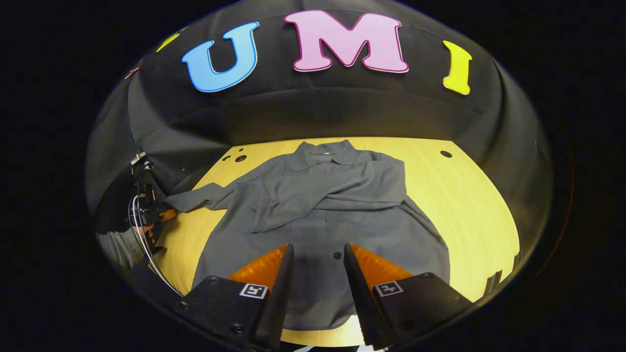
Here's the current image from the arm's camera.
Operator: Is a dark grey collared shirt visible?
Robot: Yes.
Operator: For this image, determine the depth of pixel (343, 218). Answer in m. Reply in plain English.
Robot: 0.317 m or so.
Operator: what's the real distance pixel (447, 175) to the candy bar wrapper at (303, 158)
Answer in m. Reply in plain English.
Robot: I can't answer that: there isn't a candy bar wrapper in the photo.
